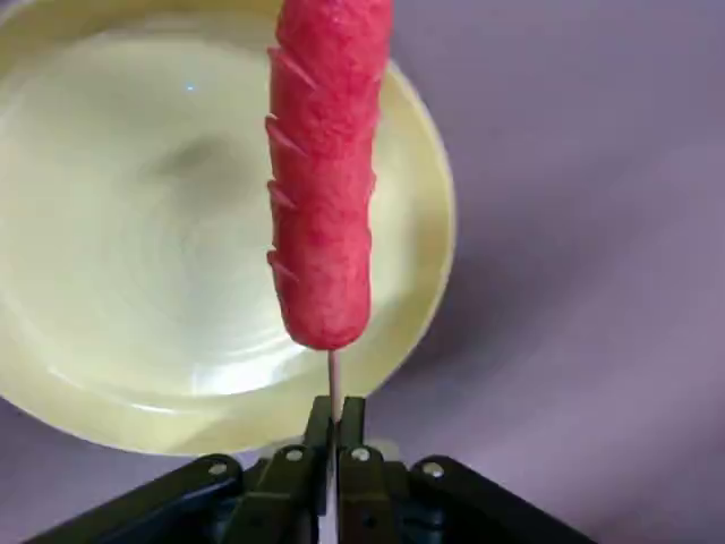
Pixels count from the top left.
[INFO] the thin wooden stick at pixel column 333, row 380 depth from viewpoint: 5.4 inches
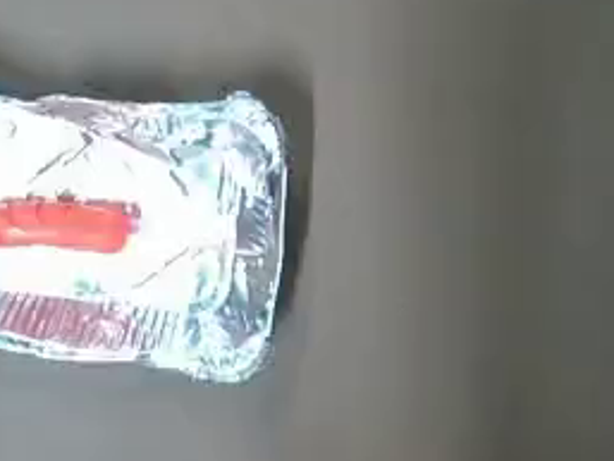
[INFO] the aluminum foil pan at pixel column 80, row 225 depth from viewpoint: 20.4 inches
